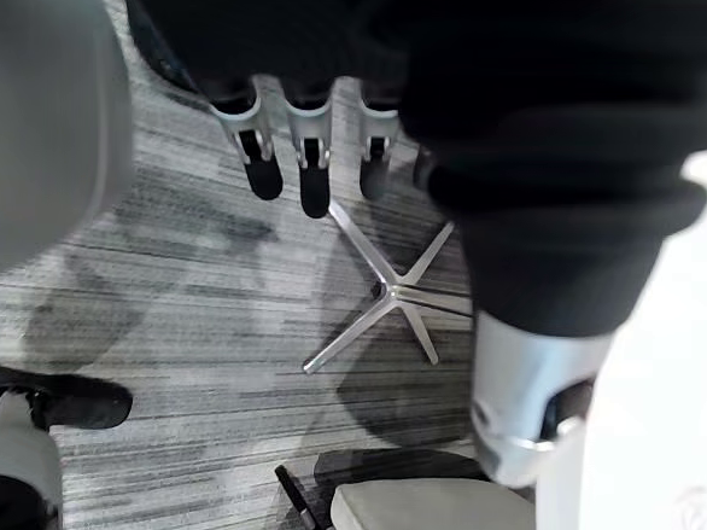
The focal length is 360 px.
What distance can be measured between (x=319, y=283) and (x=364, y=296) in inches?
4.10

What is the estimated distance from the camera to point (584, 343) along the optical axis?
60 mm

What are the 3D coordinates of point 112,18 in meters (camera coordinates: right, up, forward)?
(-0.326, 0.334, 0.499)

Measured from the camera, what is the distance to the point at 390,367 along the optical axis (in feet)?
2.523

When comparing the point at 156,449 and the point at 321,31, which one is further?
the point at 156,449

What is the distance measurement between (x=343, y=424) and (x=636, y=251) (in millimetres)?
748

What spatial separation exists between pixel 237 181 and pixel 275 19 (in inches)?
22.46

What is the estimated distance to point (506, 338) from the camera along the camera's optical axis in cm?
6.7

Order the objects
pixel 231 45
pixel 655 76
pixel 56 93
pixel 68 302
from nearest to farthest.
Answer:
pixel 655 76 → pixel 231 45 → pixel 56 93 → pixel 68 302

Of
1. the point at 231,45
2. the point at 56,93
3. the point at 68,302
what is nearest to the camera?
the point at 231,45

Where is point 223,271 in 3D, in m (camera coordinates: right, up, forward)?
(-0.211, -0.009, 0.594)

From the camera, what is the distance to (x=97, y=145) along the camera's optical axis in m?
0.134

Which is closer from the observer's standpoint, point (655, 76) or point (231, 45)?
point (655, 76)

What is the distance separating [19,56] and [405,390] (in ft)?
2.615

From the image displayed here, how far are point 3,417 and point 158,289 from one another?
0.224 m

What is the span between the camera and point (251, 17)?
0.061 m

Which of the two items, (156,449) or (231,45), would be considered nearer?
(231,45)

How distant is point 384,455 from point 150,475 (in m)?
0.449

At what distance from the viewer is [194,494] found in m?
0.597

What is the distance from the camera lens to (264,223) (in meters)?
0.622

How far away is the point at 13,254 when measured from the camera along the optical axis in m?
0.124

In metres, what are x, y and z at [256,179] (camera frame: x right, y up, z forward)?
(-0.046, 0.041, 0.174)

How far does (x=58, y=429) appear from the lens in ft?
1.646
